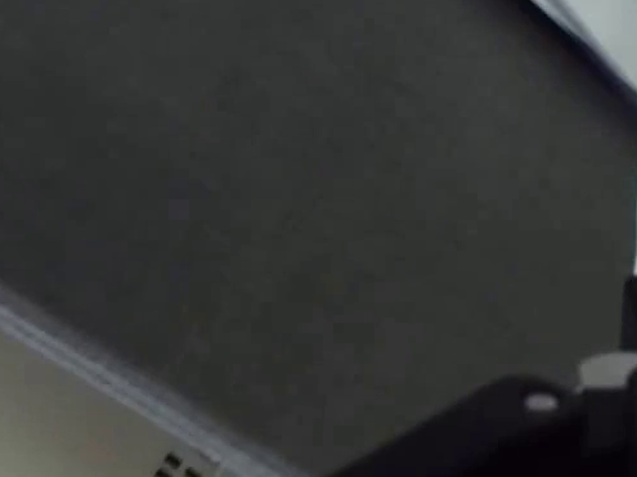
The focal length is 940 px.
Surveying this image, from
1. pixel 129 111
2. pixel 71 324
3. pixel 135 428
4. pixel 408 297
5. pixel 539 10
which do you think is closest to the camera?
pixel 71 324

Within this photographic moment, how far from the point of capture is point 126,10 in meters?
0.57

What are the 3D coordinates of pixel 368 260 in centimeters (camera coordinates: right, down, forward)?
(3.1, 1.3, 58.5)

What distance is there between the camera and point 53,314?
1.632 feet

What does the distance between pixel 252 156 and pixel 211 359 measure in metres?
0.13

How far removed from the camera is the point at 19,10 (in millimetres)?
545

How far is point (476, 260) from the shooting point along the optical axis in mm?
623

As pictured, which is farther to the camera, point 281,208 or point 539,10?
point 539,10

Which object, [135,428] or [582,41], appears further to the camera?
[135,428]

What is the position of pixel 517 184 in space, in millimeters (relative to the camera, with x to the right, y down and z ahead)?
(142, -39, 664)

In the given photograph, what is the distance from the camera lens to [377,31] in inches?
25.76

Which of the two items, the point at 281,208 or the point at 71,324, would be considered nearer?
the point at 71,324

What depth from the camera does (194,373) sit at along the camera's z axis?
51.5cm

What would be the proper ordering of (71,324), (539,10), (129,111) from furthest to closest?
(539,10) → (129,111) → (71,324)

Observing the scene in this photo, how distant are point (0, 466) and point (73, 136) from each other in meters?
0.33

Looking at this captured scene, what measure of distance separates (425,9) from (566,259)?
208 mm

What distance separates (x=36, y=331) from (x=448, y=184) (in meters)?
0.27

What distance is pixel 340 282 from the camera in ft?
1.88

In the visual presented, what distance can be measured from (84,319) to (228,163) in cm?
12.4

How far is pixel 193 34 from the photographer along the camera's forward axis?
1.929 feet

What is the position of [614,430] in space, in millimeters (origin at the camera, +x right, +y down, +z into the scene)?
(39, 25, 119)

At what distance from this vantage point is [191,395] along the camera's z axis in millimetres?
511

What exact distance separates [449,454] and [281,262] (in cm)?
45.4
